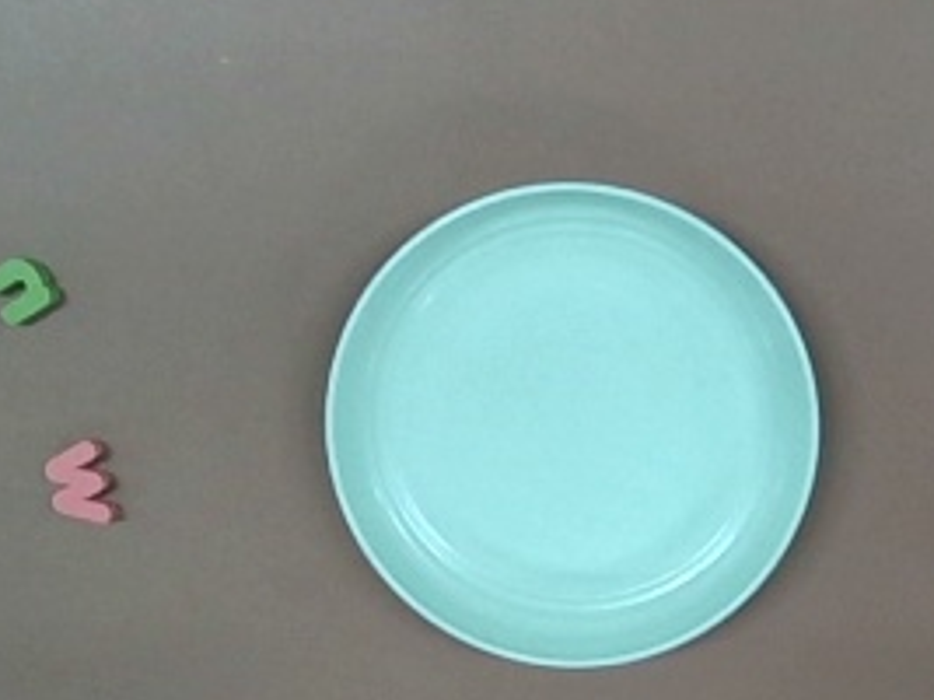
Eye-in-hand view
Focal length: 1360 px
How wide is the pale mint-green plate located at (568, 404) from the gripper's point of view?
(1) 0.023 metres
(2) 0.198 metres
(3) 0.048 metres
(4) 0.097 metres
2
